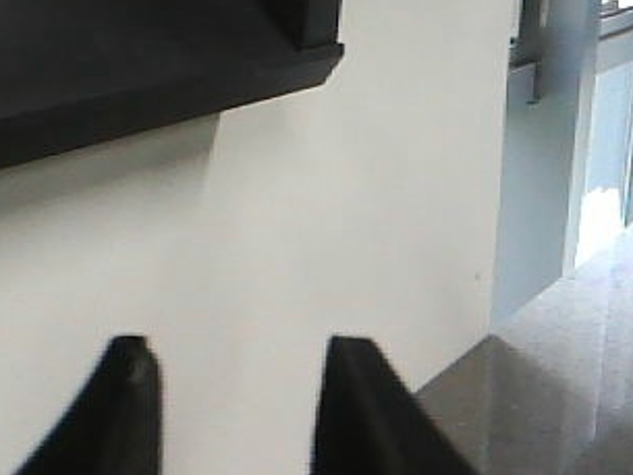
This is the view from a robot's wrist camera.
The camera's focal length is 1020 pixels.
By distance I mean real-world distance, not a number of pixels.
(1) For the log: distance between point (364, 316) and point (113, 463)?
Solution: about 26 inches
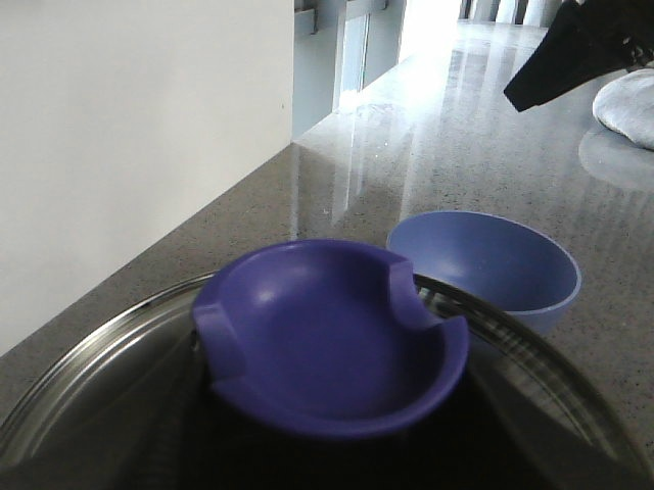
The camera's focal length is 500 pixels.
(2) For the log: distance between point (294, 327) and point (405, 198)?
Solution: about 21 inches
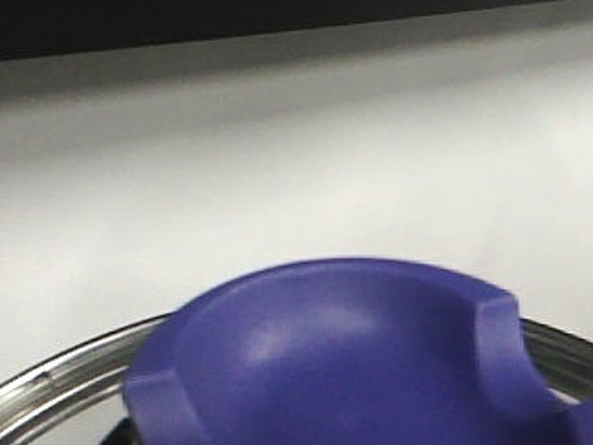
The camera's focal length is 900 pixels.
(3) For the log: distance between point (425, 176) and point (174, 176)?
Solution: about 5 inches
